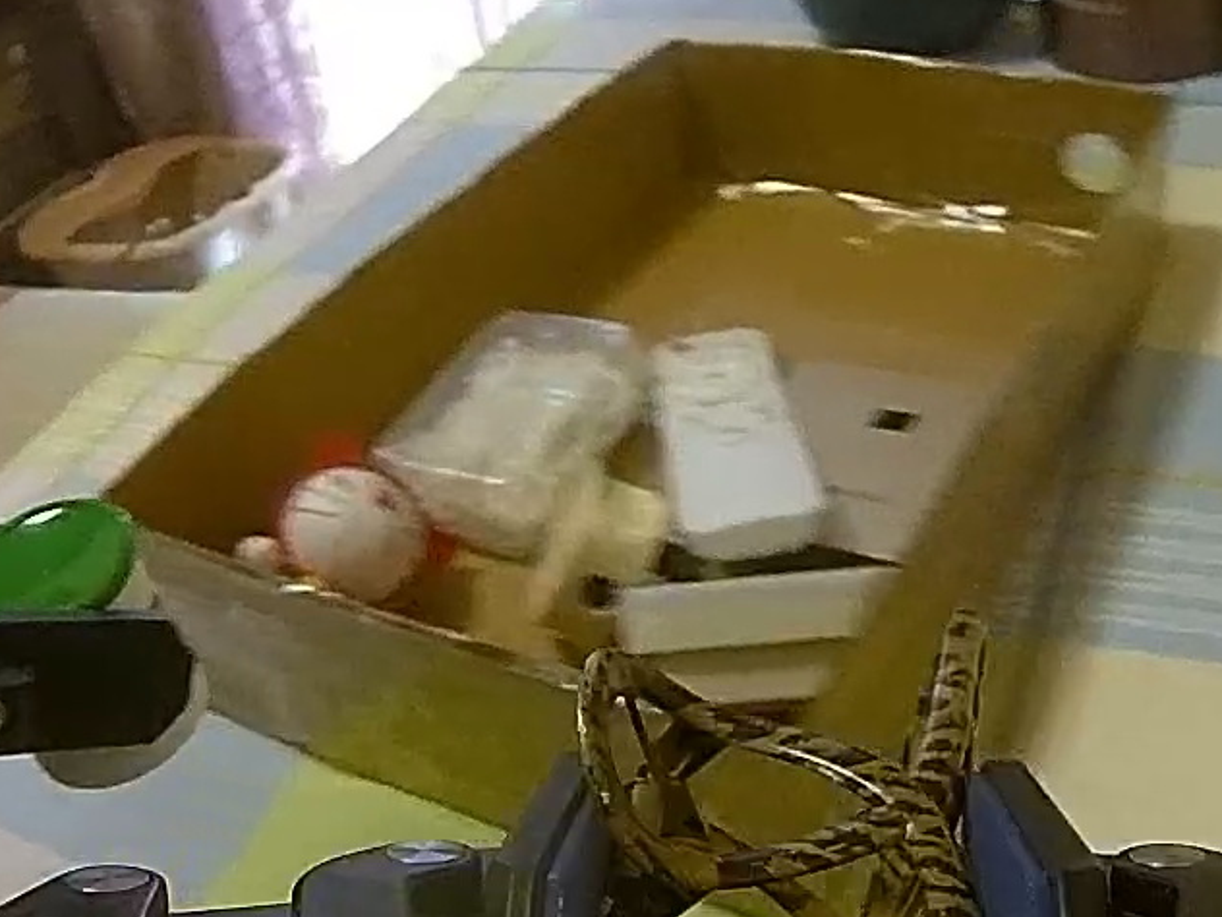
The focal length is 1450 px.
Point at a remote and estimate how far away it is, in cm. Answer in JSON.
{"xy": [747, 490], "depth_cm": 38.9}
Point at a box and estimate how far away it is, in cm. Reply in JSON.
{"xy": [940, 229], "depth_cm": 56.6}
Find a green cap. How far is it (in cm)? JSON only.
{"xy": [58, 560], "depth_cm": 18.5}
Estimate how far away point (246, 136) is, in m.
2.096
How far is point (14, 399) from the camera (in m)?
1.065
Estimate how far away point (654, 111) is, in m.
0.585
